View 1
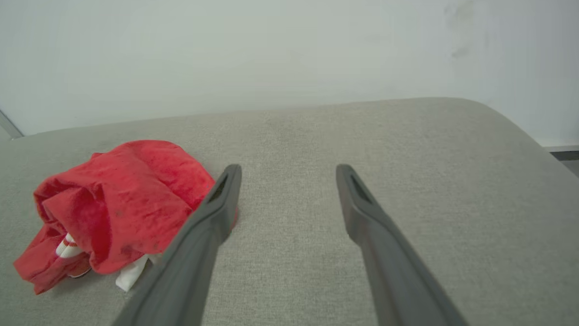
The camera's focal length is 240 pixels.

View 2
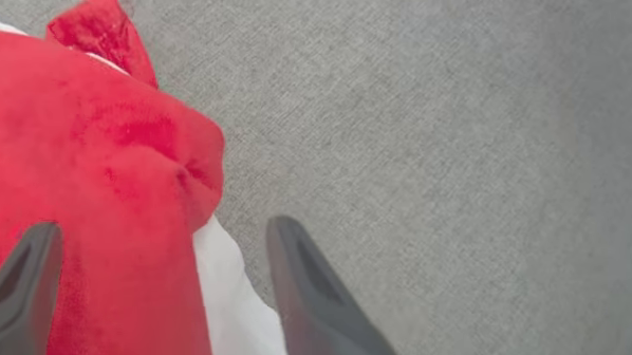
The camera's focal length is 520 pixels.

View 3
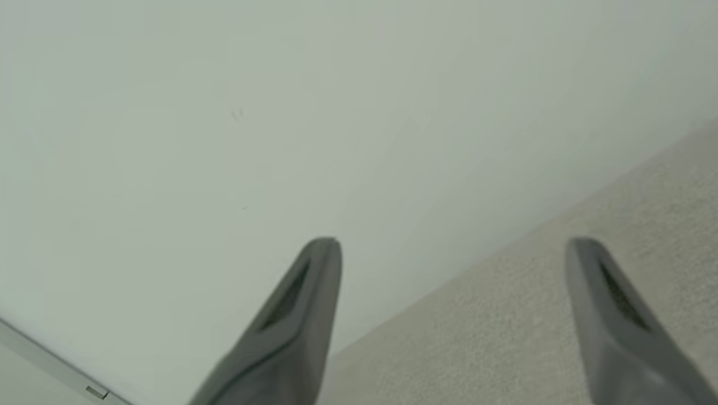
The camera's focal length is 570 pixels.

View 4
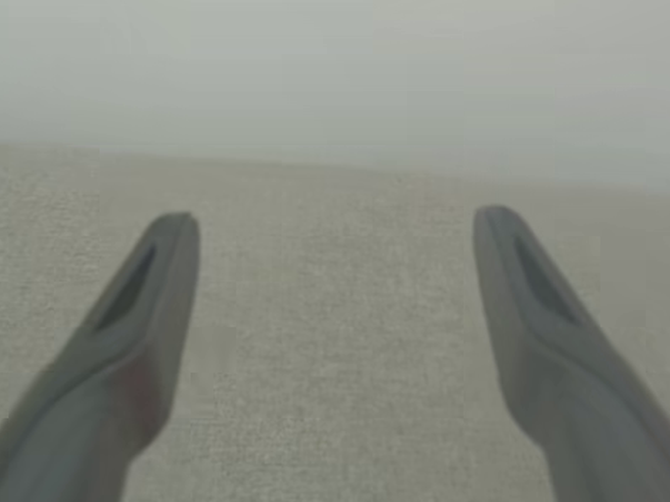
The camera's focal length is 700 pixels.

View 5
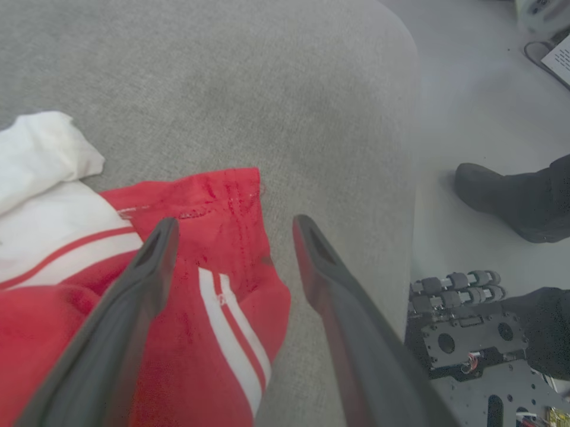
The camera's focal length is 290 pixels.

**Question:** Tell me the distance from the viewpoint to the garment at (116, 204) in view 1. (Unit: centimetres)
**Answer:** 19.4 cm

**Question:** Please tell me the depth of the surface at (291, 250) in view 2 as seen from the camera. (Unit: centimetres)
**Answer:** 9.4 cm

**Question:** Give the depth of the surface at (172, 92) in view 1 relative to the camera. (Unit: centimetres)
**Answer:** 65.4 cm

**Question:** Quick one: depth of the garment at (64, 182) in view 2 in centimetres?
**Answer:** 13.1 cm

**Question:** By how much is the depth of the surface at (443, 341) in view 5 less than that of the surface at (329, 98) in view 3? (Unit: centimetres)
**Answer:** 27.5 cm

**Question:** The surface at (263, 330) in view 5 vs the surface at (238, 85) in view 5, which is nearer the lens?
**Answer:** The surface at (263, 330) in view 5

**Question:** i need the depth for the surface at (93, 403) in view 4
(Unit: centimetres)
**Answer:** 7.6 cm

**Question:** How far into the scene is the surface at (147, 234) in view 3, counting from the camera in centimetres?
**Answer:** 86.5 cm

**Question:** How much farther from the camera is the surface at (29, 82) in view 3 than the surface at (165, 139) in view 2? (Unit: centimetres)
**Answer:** 62.3 cm

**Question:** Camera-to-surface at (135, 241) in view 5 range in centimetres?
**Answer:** 13.0 cm

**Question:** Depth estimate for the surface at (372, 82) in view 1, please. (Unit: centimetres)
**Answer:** 60.6 cm

